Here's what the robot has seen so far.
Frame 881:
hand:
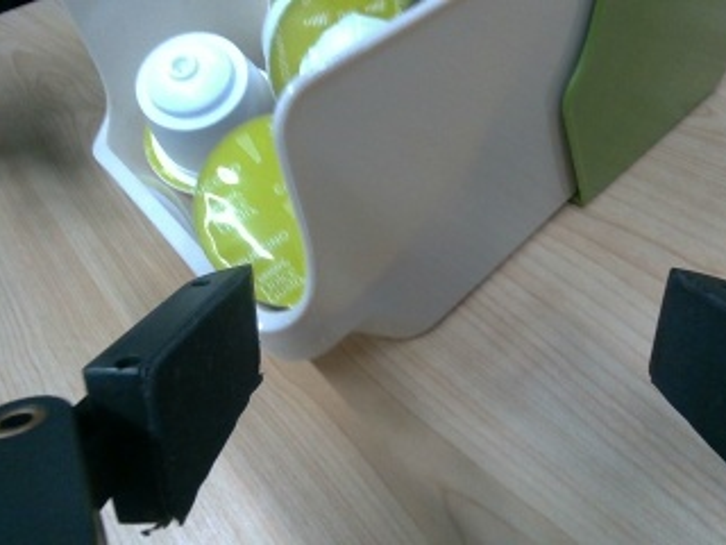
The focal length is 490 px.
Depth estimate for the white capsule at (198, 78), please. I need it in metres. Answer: 0.158 m.
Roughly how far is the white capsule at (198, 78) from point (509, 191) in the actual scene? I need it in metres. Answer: 0.105 m.
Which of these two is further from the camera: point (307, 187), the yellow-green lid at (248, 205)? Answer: The yellow-green lid at (248, 205).
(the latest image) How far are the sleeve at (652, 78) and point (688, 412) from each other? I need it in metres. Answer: 0.145 m.
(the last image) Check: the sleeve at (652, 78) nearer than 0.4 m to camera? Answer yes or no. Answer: Yes.
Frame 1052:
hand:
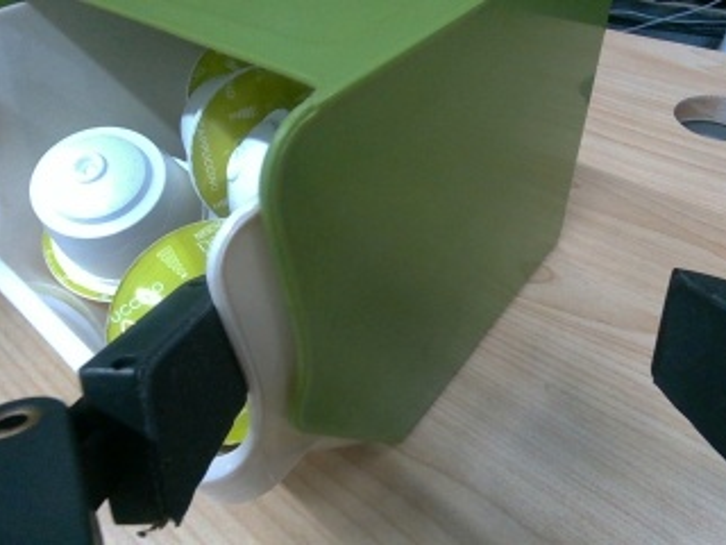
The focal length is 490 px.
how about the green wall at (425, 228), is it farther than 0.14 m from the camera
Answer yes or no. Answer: No.
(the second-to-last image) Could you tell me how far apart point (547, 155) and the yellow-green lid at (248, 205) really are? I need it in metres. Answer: 0.101 m.
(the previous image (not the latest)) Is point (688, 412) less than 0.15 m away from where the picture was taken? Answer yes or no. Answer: Yes.
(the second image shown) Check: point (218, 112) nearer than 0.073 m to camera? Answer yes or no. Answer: No.
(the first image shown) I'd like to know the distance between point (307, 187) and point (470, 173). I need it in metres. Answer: 0.057 m.
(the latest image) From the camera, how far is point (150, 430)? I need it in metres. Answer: 0.064 m.
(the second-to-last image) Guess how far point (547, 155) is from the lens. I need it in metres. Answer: 0.164 m.
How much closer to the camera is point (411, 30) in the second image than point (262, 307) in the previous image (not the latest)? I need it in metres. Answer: 0.046 m.
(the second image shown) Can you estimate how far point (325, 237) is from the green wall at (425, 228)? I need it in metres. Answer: 0.034 m.
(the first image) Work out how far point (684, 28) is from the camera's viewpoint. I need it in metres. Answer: 0.170 m.
